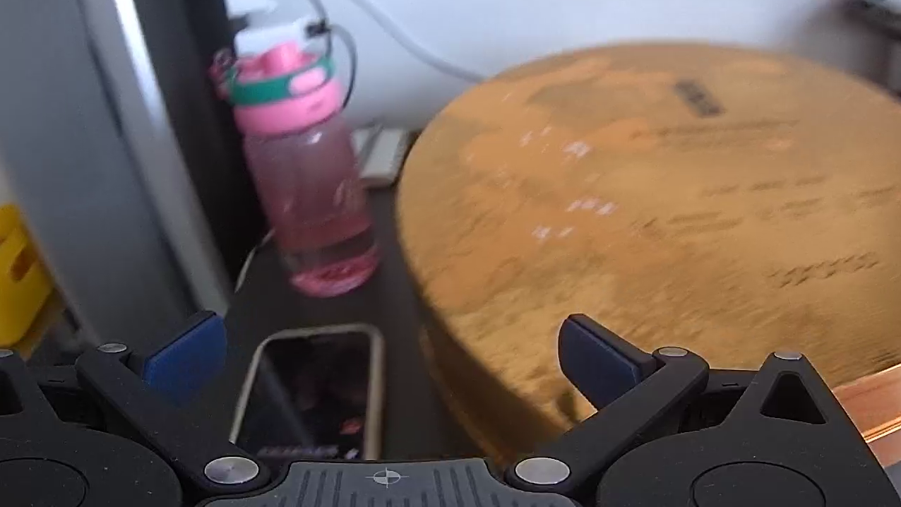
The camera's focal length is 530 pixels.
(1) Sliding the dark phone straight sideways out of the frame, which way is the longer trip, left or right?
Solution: right
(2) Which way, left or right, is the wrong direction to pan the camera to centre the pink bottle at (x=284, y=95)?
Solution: right
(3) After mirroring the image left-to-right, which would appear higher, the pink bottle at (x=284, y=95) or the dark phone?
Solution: the pink bottle
